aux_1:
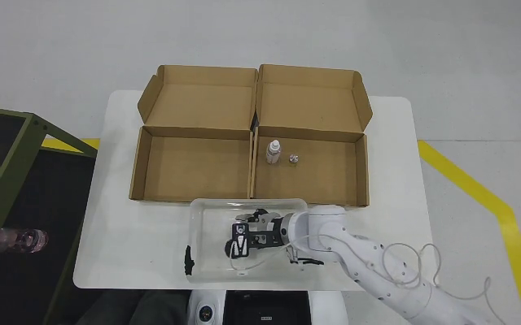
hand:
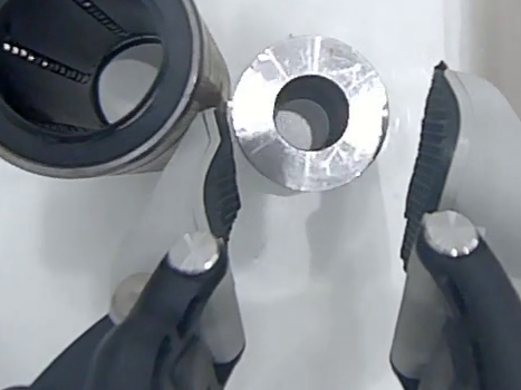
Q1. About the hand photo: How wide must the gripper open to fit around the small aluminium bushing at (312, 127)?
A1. About 0.038 m across.

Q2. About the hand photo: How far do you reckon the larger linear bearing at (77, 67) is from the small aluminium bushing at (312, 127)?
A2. Somewhere around 0.065 m.

